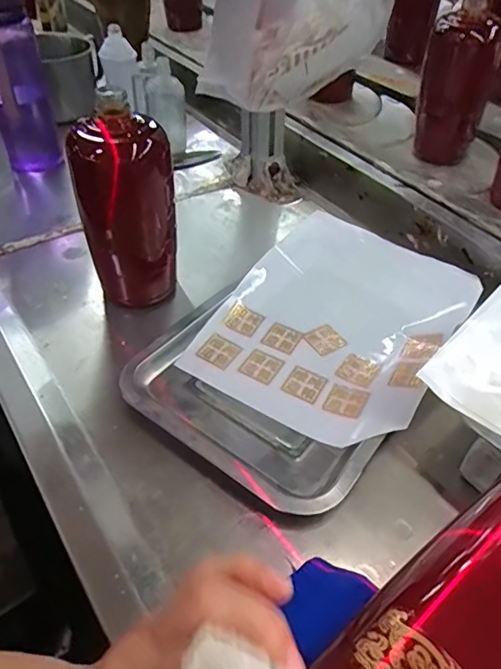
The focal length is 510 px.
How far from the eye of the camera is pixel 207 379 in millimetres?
440

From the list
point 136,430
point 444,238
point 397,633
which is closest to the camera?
point 397,633

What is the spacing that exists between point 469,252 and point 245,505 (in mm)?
372

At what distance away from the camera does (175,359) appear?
17.50 inches

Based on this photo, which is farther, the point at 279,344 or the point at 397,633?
the point at 279,344

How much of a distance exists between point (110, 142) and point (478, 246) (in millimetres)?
385

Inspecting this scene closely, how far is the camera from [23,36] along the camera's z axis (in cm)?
60.0

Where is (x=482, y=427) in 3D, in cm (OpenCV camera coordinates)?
(15.5, 6.2, 33.4)

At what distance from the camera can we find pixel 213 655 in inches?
6.46

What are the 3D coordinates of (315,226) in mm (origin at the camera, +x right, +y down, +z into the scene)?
(71, -119, 552)

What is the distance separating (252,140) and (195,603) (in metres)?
0.568

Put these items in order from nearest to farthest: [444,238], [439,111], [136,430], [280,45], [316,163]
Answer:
[136,430] < [280,45] < [444,238] < [439,111] < [316,163]

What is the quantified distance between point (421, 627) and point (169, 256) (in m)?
0.377

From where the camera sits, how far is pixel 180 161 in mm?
710

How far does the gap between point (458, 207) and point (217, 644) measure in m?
0.549

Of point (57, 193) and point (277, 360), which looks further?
point (57, 193)

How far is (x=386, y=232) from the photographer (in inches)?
25.05

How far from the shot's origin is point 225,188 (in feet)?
2.182

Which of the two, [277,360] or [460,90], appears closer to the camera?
[277,360]

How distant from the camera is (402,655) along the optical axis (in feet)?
0.635

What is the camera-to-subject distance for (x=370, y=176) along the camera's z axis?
0.625 m

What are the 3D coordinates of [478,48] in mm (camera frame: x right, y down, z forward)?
(265, -331, 578)

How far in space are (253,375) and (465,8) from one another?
0.493m
